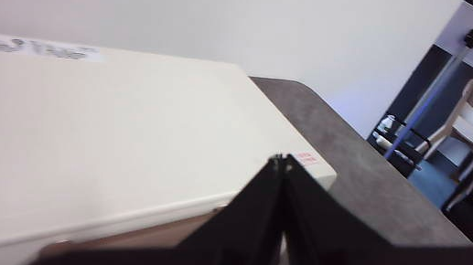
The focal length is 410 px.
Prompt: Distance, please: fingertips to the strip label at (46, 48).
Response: 306 mm

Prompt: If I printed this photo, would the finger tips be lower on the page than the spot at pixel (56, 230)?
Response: no

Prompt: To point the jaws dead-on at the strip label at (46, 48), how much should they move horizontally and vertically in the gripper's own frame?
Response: 198 mm left; 23 mm down

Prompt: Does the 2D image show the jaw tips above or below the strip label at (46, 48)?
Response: below

